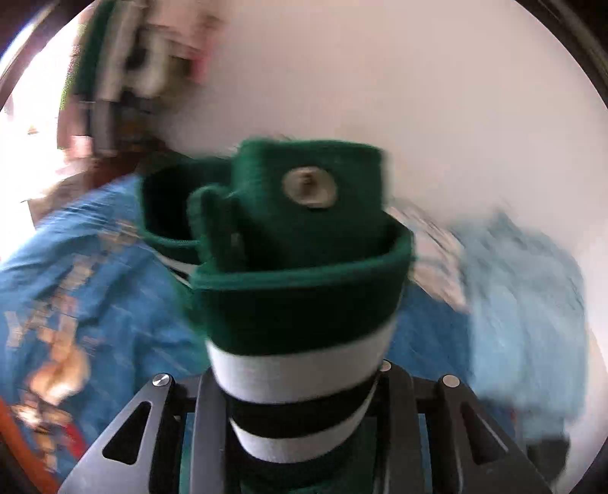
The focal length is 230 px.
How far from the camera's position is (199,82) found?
1.360 meters

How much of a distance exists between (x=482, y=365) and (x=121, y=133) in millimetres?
2322

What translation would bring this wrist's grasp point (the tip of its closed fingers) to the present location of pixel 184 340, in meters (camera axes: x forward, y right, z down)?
(0.238, -0.214, 0.118)

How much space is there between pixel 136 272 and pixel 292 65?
1499mm

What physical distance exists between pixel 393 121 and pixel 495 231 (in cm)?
98.3

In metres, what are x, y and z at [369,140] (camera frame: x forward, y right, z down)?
(1.230, 0.410, -0.708)

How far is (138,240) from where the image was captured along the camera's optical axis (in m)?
0.448

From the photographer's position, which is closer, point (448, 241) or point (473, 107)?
point (473, 107)

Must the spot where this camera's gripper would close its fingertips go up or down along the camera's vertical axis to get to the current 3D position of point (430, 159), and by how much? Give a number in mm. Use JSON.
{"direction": "up", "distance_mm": 616}

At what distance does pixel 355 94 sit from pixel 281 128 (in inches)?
21.89

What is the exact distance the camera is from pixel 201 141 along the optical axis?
1.694 metres

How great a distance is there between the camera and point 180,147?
181.1 cm

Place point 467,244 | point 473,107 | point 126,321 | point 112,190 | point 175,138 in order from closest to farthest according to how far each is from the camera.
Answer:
point 126,321 < point 112,190 < point 473,107 < point 467,244 < point 175,138

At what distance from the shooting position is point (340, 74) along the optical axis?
3.478 feet

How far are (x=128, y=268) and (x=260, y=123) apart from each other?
142.5 cm

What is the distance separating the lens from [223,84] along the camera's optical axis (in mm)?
1342

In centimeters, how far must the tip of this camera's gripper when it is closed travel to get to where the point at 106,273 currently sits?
46.8

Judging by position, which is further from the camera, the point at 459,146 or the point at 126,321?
the point at 459,146

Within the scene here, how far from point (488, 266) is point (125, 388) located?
62.69 inches

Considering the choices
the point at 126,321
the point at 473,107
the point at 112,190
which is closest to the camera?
the point at 126,321

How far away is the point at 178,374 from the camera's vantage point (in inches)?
12.52

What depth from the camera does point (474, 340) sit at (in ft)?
2.407

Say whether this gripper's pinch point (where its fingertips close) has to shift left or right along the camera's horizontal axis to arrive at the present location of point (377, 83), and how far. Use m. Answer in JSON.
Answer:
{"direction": "right", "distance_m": 0.439}

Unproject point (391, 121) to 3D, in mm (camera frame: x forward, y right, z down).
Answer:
(1113, 524, -792)

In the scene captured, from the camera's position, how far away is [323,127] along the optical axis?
1.300 metres

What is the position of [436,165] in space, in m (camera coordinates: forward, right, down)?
(1.135, 0.801, -0.545)
